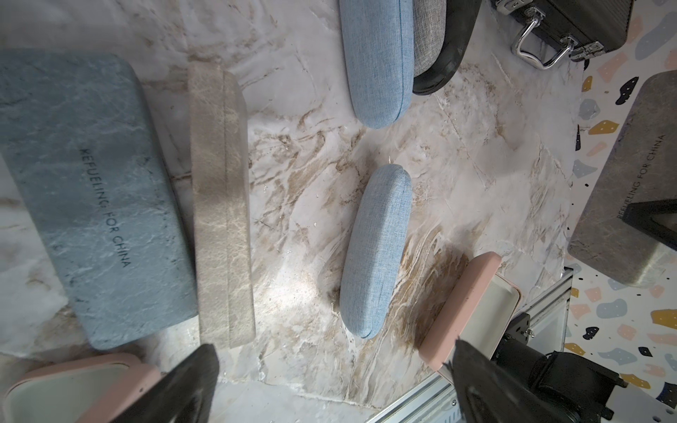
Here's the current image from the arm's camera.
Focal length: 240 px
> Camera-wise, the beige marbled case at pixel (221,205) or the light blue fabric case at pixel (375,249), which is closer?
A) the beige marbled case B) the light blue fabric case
A) the beige marbled case
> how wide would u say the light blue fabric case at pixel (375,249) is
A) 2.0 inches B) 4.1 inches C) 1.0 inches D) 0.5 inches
A) 2.0 inches
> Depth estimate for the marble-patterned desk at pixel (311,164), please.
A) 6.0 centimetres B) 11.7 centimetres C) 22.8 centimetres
C) 22.8 centimetres
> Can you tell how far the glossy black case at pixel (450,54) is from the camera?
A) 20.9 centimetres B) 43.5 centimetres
A) 20.9 centimetres
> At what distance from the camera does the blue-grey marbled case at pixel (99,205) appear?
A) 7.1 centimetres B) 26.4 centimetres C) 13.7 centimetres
C) 13.7 centimetres
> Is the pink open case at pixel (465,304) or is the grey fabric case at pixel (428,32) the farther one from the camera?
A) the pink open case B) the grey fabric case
A) the pink open case
